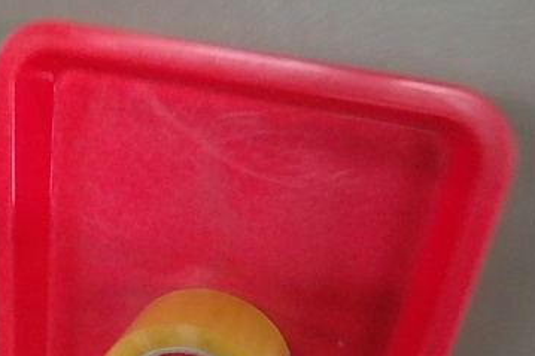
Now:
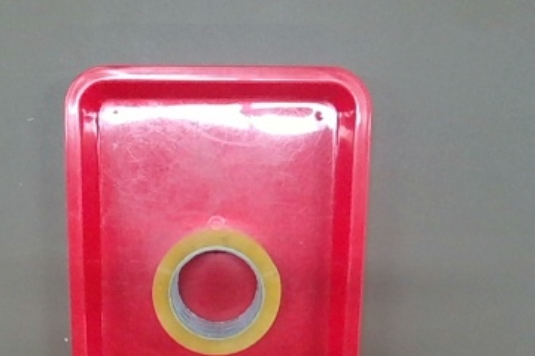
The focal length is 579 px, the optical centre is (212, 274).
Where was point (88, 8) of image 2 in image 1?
out of view
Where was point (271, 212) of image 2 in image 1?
[305, 290]
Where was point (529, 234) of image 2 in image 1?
out of view
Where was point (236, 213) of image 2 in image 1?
[249, 281]
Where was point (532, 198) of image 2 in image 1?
out of view
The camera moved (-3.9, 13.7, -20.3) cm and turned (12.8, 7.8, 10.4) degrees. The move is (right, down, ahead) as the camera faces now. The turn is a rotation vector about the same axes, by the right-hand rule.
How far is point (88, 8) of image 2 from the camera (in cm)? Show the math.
Same point in image 1: out of view, so can't triangulate
Estimated depth ≈ 51.3 cm
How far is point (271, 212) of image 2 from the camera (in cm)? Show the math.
Same point in image 1: (305, 290)
Lens distortion: small
Corrected for the turn = (305, 290) rotated by (-12.8, -7.8, -10.4) degrees = (240, 410)
Parallax in y = 410 - 212 = 198 px
Pixels from centre = 410 - 274 = 136 px
Depth = (focal length × move down - pixels from centre × move ahead) / parallax = (579 × 13.7 - 136 × (-20.3)) / 198 = (7932.3 - (-2760.8)) / 198 = 10693.1 / 198 = 54.0 cm
